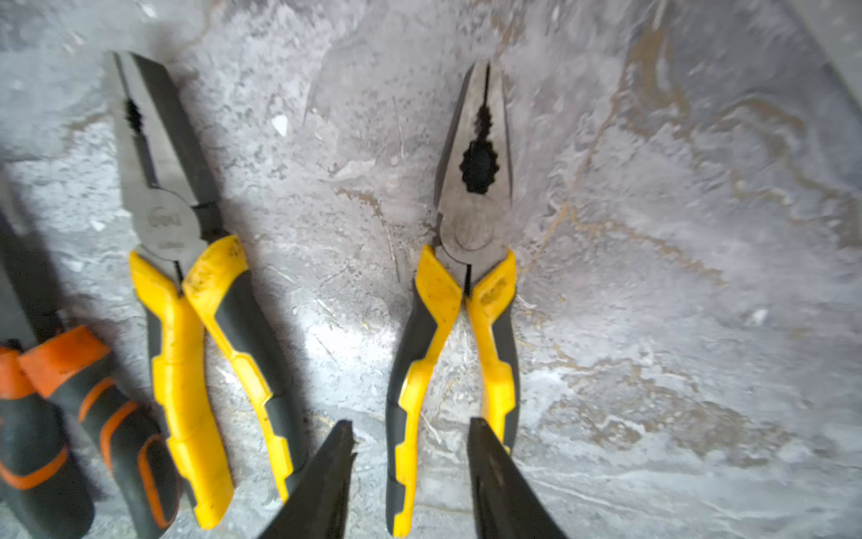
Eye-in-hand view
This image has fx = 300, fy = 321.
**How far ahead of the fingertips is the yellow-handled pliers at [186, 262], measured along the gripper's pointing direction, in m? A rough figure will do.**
0.03 meters.

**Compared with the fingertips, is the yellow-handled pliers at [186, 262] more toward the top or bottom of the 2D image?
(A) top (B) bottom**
(A) top

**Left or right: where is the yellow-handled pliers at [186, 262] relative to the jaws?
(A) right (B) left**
(B) left

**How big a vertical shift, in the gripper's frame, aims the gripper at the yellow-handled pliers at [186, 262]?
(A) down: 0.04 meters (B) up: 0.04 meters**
(B) up: 0.04 meters

